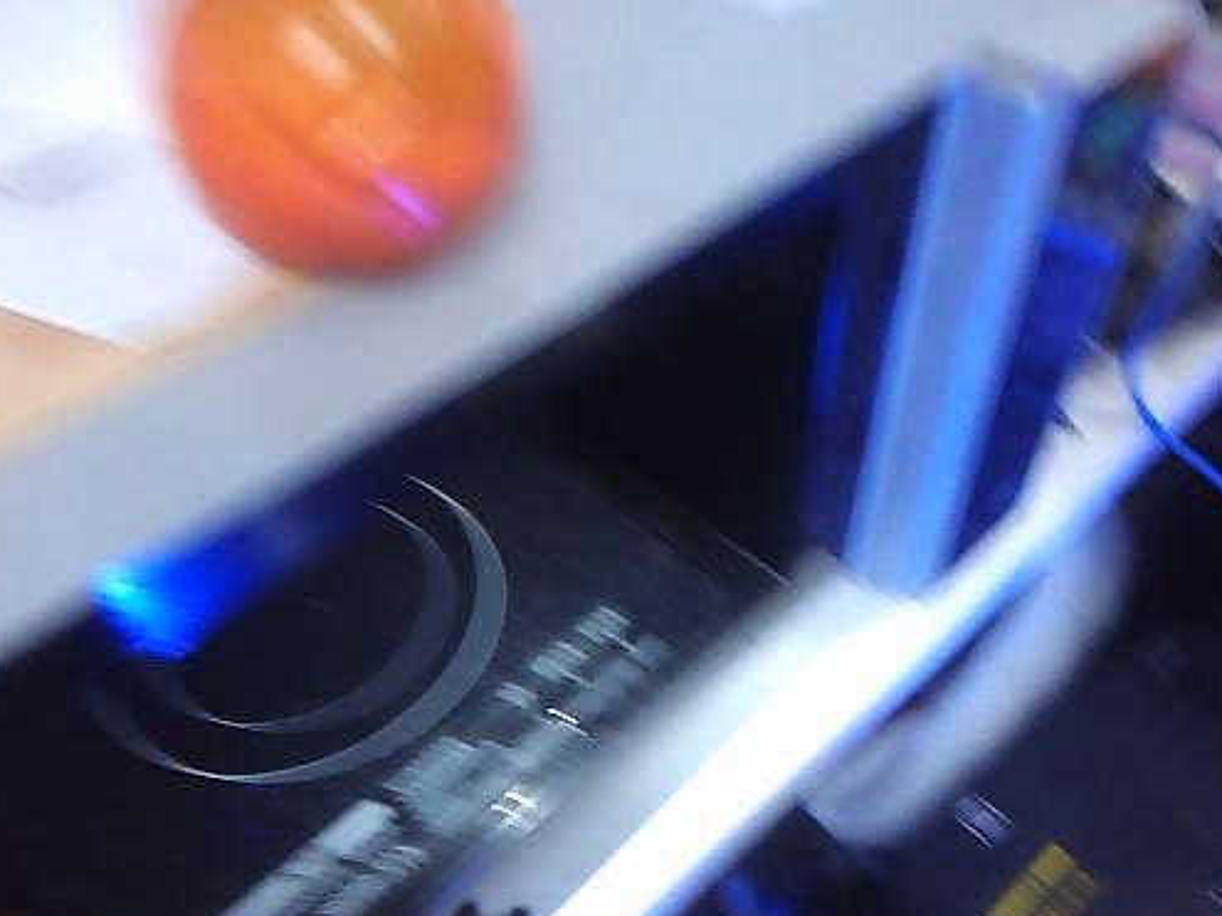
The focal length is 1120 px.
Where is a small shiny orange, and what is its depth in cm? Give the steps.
Location: (341, 48)
Endpoints: (169, 81), (517, 81)
Span in the image = 517 - 169 = 348 px
Actual span ≈ 6.9 cm
Distance = focal length * actual span / span in the image = 1120 * 6.9 / 348 = 22.2 cm
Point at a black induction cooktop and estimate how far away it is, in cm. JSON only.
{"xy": [127, 855], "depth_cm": 38.7}
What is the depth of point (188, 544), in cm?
20.4
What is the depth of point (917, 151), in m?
0.34
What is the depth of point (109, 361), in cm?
23.4
